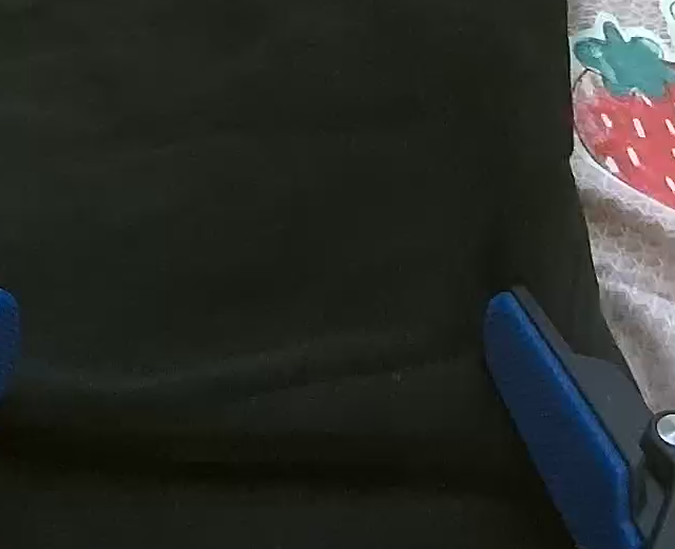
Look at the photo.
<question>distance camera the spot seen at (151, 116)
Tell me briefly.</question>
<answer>The camera is 15.0cm from the spot seen at (151, 116).</answer>
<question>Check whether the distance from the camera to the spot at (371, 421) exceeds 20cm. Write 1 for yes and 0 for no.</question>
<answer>0</answer>
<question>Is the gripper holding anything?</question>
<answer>No, its blue-padded jaws are open over dark fabric without gripping anything.</answer>
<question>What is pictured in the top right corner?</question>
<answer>A red strawberry with green leaves</answer>
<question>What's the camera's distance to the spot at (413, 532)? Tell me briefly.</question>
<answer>11.1cm.</answer>
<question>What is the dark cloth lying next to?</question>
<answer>A pale, strawberry-patterned fabric</answer>
